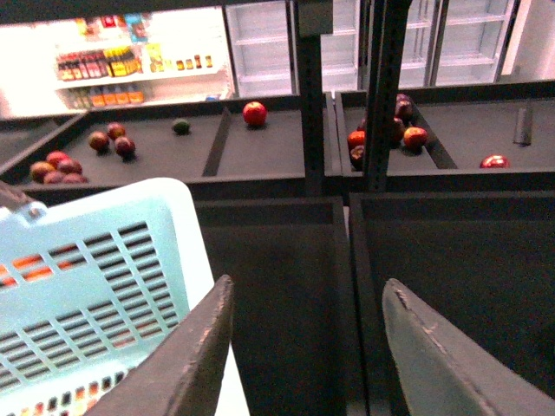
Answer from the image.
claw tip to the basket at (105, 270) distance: 11 inches
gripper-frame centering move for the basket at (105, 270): left 7 inches, then down 6 inches
